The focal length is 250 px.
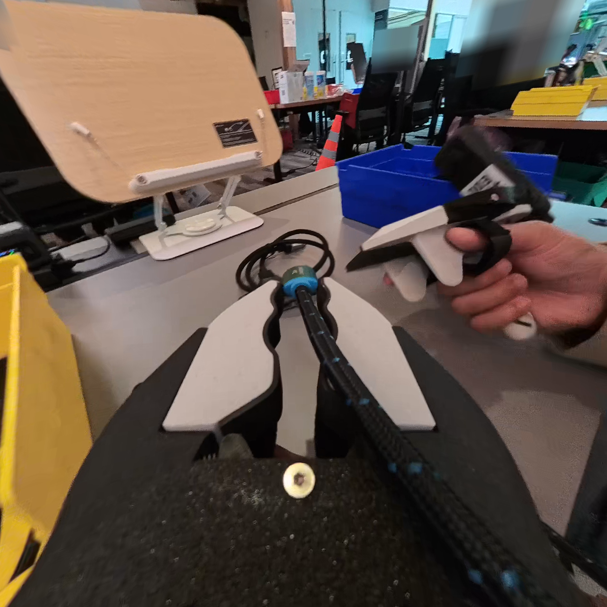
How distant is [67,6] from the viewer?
31.8 cm

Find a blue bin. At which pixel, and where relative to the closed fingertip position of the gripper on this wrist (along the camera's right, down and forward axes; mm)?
[394, 184], offset (144, -177, 256)

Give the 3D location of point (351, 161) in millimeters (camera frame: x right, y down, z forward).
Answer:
(92, -275, 491)

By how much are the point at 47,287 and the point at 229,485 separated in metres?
0.534

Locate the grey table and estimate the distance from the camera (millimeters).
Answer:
(164,311), 336 millimeters

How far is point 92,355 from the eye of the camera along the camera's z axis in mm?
285

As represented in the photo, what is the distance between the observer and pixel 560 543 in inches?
5.61

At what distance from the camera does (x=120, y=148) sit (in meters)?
0.347

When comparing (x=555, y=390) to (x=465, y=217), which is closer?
(x=465, y=217)

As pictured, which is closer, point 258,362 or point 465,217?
point 258,362

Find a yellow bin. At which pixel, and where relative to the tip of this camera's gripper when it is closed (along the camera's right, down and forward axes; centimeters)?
(29, 377), offset (-16.9, 5.6, 1.5)

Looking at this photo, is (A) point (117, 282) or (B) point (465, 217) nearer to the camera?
(B) point (465, 217)

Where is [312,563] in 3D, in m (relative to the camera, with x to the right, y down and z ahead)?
(0.001, 0.040, 0.040)

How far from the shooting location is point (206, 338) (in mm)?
89

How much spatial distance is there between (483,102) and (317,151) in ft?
10.475

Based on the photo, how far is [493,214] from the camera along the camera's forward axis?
0.198 metres

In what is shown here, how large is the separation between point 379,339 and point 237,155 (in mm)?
435

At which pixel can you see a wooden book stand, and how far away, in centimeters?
(131, 98), 35.5 centimeters

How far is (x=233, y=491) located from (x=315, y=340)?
52 mm

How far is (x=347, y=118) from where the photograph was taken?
265.5 cm

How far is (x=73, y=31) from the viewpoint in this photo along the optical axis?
0.321 metres
